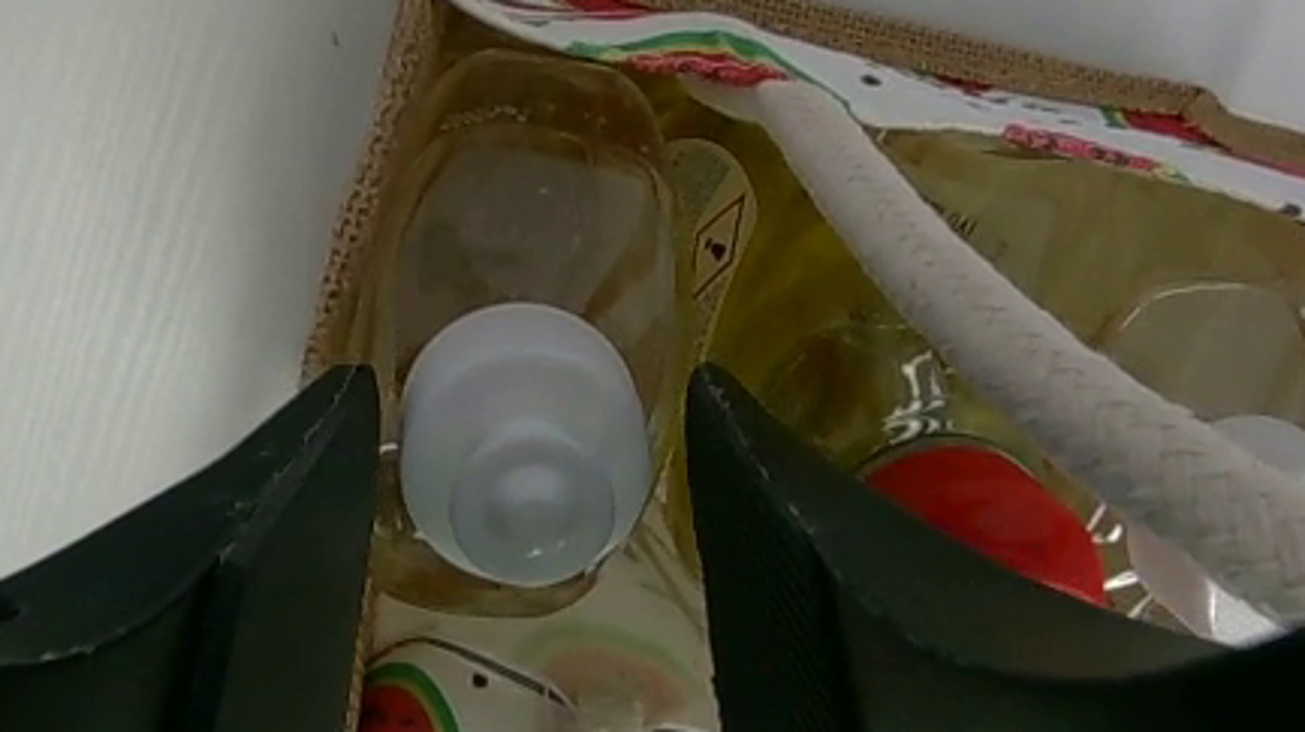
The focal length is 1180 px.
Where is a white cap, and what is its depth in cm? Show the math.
Pixel: (522, 429)
Opposite edges: (527, 305), (527, 585)
Span in the image = 585 − 305 = 280 px
Actual span ≈ 3.3 cm
Distance from the camera = focal length × actual span ÷ span in the image = 1180 × 3.3 ÷ 280 = 13.9 cm
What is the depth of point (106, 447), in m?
0.33
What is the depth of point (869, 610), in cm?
7.5
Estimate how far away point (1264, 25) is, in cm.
31.5
